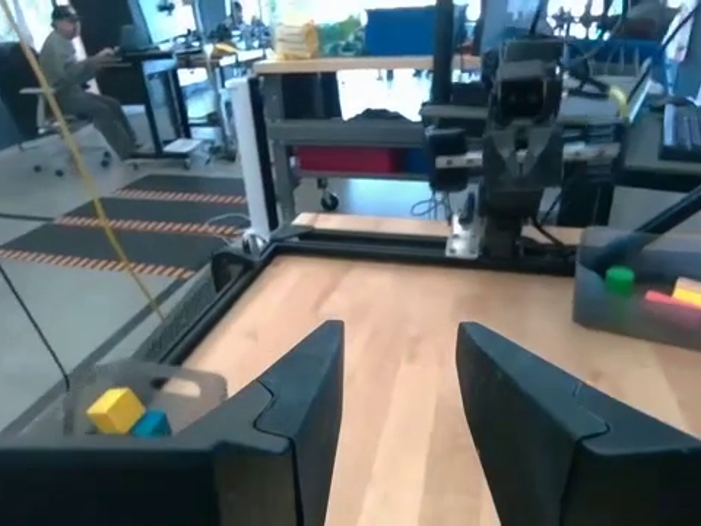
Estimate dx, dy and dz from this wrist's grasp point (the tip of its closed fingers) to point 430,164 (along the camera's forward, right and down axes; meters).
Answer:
(0.397, 0.074, -0.126)

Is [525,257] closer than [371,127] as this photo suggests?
Yes

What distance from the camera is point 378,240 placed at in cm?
82.6

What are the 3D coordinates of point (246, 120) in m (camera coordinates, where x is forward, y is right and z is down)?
(2.832, -0.621, -0.848)

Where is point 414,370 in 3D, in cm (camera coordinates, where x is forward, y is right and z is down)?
(53.8, 7.3, 12.3)

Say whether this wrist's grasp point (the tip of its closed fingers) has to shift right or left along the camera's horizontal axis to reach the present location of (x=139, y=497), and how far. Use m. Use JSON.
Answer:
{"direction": "left", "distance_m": 0.028}

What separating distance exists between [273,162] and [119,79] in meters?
2.165

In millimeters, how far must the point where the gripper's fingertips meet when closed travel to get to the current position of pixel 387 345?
482

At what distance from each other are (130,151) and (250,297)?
4180mm

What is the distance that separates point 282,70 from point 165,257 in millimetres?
1266

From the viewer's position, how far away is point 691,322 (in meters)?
0.531

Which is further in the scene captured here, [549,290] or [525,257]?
[525,257]

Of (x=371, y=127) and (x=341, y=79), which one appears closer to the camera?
(x=371, y=127)

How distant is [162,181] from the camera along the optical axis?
3963mm

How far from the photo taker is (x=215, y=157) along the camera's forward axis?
14.755 feet

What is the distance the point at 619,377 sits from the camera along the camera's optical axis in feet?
1.659

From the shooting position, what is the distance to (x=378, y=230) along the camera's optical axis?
0.910m

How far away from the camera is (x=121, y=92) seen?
416.7 centimetres

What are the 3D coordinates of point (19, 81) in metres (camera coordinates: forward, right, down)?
(4.407, -3.070, -1.688)

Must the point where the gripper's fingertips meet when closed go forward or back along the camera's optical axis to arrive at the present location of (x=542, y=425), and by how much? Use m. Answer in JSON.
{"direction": "back", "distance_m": 0.043}

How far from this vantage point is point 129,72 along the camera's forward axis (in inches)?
160.86

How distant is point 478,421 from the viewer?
3.60 inches

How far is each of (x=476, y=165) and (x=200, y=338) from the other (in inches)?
15.61

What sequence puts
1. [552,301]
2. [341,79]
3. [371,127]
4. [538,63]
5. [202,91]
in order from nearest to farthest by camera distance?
[538,63], [552,301], [371,127], [341,79], [202,91]

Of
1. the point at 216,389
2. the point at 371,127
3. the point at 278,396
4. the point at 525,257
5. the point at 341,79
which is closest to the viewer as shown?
the point at 278,396

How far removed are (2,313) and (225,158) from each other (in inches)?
100.34

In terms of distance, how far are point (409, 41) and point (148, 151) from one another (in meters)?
2.804
